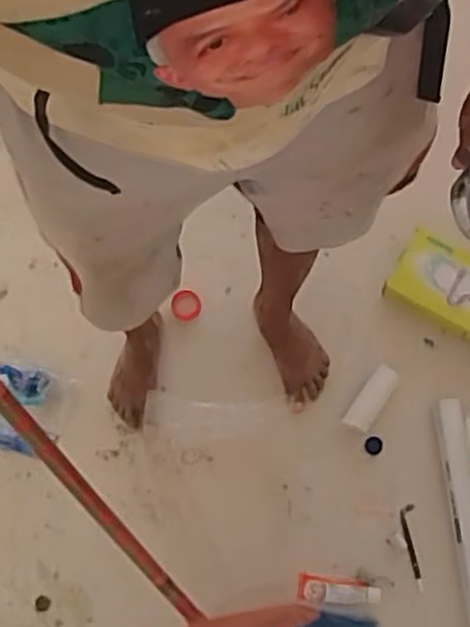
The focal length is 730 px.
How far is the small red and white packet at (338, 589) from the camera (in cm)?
124.6
